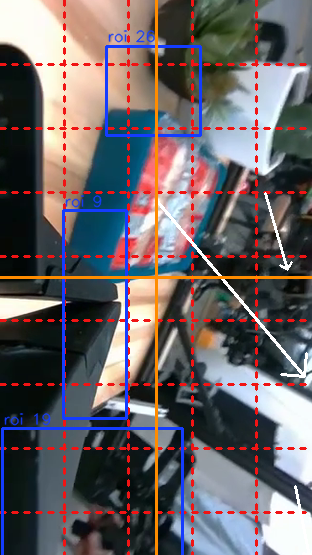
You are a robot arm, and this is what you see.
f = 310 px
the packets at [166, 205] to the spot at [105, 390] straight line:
413 mm
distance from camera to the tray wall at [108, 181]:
318 mm
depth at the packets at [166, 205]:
374 mm
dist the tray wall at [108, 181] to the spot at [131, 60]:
130 mm
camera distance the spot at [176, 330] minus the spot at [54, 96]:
539 mm
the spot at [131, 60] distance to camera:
317 mm
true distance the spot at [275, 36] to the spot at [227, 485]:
3454 mm
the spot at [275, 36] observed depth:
565 mm
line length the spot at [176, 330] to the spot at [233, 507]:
2980 mm
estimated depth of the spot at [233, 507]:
2901 mm
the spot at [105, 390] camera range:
621 mm
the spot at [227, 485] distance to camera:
2973 mm
